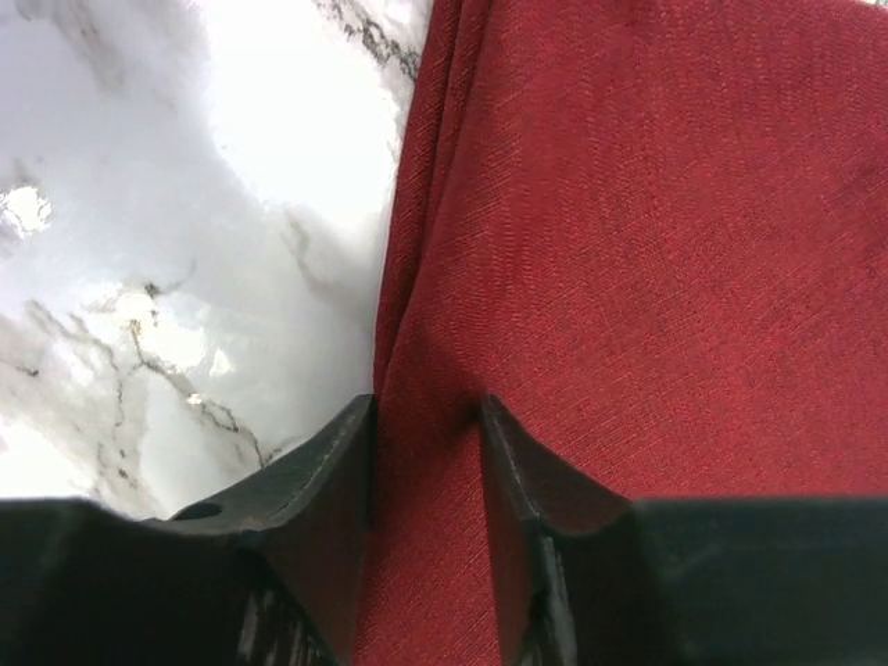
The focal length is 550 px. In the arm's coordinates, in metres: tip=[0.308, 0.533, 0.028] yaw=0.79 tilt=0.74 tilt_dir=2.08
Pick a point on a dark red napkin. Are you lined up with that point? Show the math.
Dark red napkin: pixel (640, 242)
Going straight down, the gripper lands at: (425, 407)
Offset right in the image ≈ 0.063 m
Offset up in the image ≈ 0.044 m
Image right, in the arm's axes = (cos(yaw), sin(yaw)) = (cos(0.79), sin(0.79)) = (0.704, 0.710)
Image up, in the arm's axes = (-sin(yaw), cos(yaw)) = (-0.710, 0.704)
Move = offset right × image right + offset up × image up = 0.063 × (0.704, 0.710) + 0.044 × (-0.710, 0.704) = (0.013, 0.076) m
Target = tip + move = (0.308, 0.533) + (0.013, 0.076) = (0.321, 0.609) m
Length of the move = √(0.013² + 0.076²) = 0.077 m
Lined up (within 0.02 m)? 0.077 ≥ 0.02, so no
